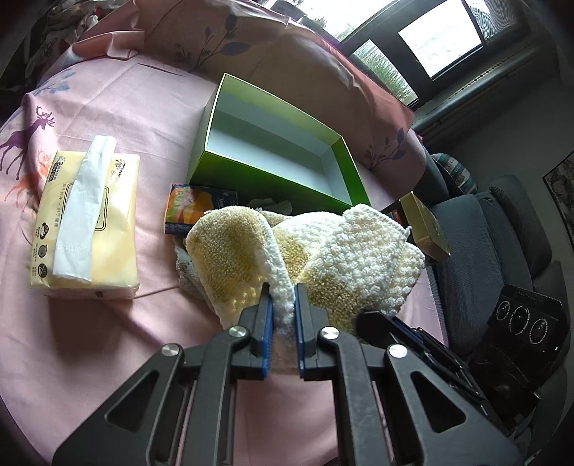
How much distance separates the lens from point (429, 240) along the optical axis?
25.8cm

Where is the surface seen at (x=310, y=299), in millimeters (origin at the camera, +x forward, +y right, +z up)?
(122, 13, -37)

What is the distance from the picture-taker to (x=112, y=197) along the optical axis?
123 mm

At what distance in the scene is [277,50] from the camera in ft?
1.229

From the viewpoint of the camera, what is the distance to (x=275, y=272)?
0.353ft

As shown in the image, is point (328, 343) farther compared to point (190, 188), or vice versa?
point (190, 188)

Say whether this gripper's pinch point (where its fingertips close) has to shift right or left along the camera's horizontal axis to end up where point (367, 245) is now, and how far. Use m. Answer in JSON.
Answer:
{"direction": "right", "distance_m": 0.050}

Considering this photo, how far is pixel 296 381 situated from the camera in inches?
7.81

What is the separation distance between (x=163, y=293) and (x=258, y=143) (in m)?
0.281

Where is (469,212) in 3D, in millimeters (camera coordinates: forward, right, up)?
(760, 845, 105)

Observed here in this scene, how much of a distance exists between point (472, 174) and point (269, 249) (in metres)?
1.574

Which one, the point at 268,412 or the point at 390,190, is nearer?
the point at 268,412

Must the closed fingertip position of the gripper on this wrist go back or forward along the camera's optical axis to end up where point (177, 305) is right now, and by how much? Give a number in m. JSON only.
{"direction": "forward", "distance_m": 0.040}

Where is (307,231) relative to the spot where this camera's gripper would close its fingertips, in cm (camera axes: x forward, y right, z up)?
(1.6, 1.3, 3.7)

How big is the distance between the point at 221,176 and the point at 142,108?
18.5 cm

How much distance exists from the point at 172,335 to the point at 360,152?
2.145ft

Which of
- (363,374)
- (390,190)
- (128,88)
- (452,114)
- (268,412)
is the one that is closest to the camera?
(363,374)

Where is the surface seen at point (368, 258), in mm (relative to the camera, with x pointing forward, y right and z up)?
(126, 49, -15)

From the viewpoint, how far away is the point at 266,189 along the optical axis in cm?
23.8

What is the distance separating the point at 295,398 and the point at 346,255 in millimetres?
175

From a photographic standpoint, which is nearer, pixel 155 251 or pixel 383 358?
pixel 383 358

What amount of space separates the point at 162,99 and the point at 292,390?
43.3 centimetres

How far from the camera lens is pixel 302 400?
18.9cm

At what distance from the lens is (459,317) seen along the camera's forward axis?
622 millimetres

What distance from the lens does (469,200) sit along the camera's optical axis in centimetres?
79.0

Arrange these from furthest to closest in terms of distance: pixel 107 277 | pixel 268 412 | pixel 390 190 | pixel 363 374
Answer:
pixel 390 190 > pixel 268 412 > pixel 107 277 > pixel 363 374

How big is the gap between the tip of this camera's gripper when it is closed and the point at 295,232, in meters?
0.039
